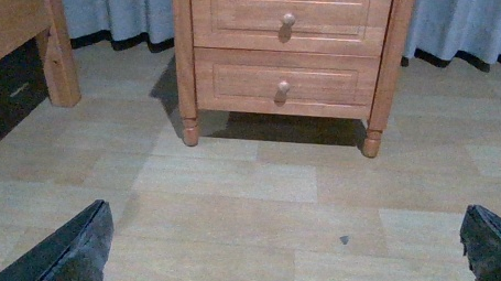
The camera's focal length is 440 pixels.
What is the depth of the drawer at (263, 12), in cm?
81.0
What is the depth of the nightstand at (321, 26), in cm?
80.4
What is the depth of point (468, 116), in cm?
111.7
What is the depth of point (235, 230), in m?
0.775
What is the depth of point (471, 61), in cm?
140.9
